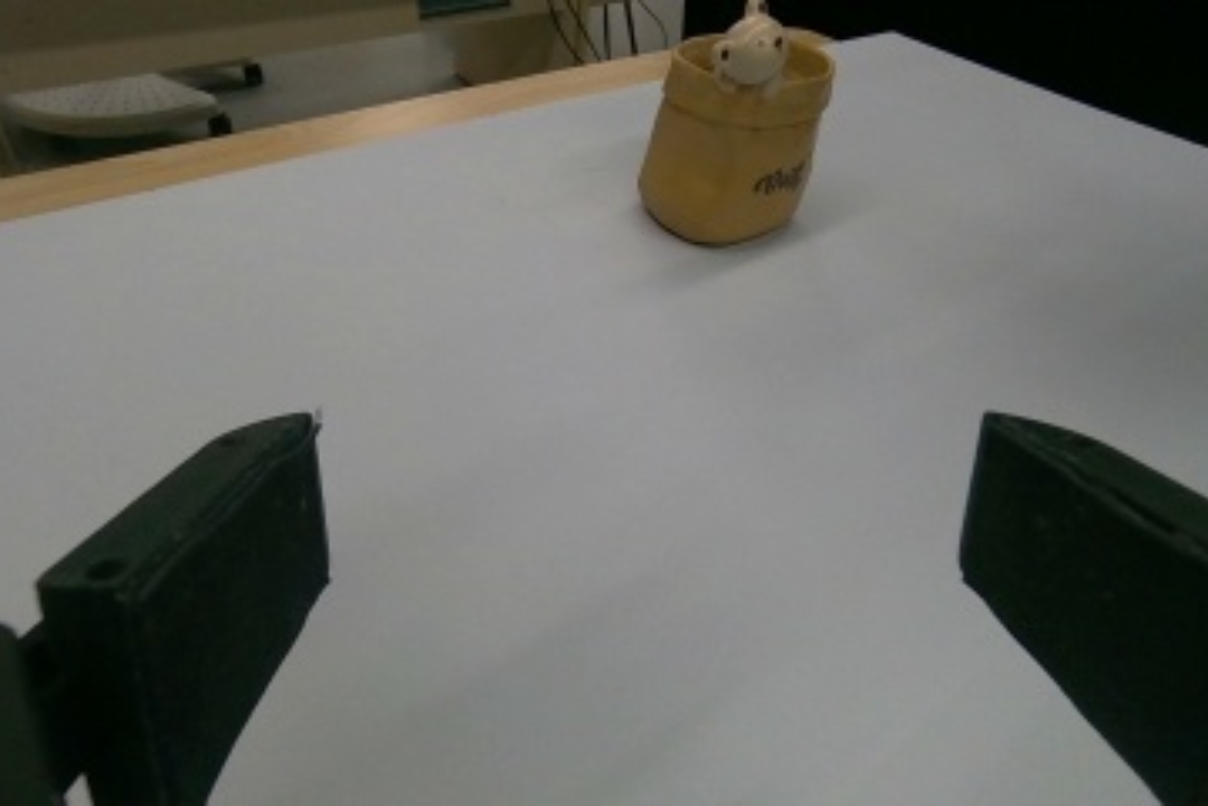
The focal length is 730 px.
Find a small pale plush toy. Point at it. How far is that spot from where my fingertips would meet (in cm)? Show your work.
Where the fingertips would meet: pixel (629, 451), depth ≈ 11.4 cm
Small pale plush toy: pixel (753, 48), depth ≈ 29.2 cm
Ahead = object depth - fingertip depth = 29.2 - 11.4 = 17.8 cm
Right of the fingertips ≈ 6.5 cm
Down from the fingertips ≈ -15.0 cm
Distance = √(ahead² + right² + down²) = √(17.8² + 6.5² + (-15.0)²) = 24.2 cm
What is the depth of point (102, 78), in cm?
123.9
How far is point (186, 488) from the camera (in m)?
0.07
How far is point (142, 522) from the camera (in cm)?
6.6
